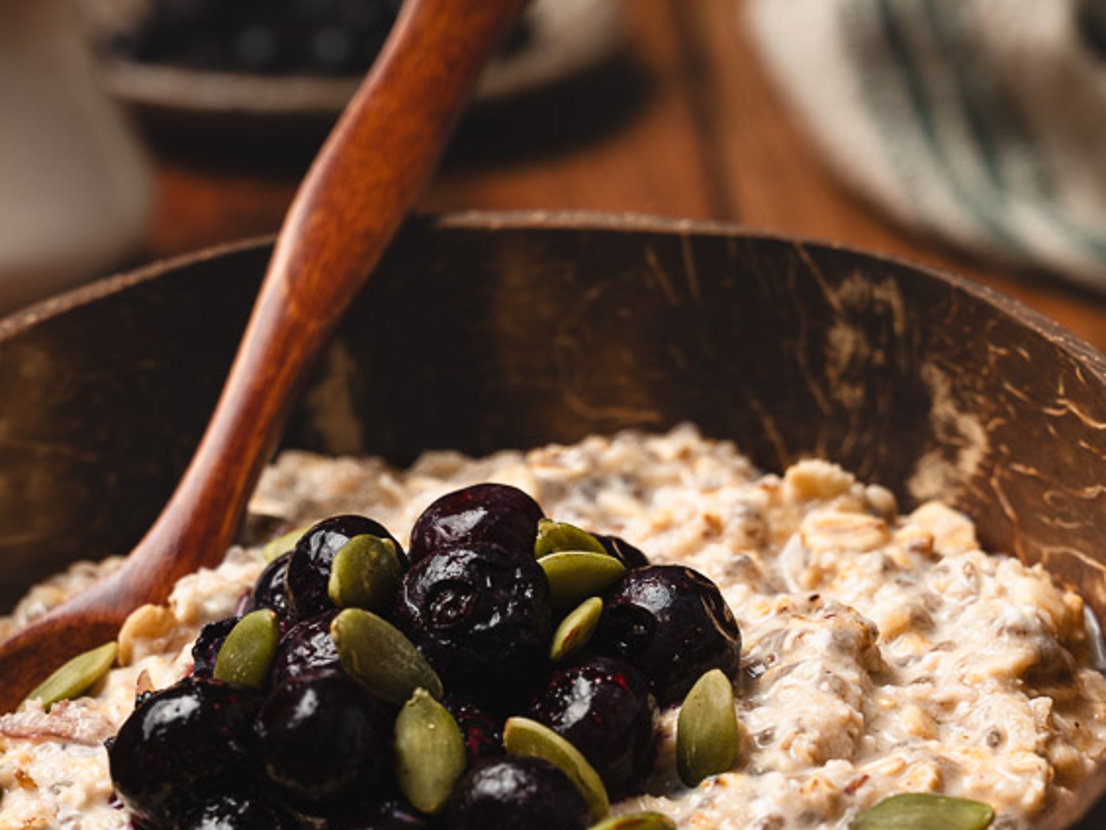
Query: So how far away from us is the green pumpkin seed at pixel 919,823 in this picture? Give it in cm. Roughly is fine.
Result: approx. 32 centimetres
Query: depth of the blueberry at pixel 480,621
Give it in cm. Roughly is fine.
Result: approx. 33 centimetres
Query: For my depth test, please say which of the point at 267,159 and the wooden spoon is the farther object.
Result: the point at 267,159
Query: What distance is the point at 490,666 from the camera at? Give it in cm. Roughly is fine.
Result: approx. 33 centimetres
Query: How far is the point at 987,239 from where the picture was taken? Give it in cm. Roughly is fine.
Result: approx. 49 centimetres
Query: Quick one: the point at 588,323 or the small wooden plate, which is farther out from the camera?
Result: the small wooden plate
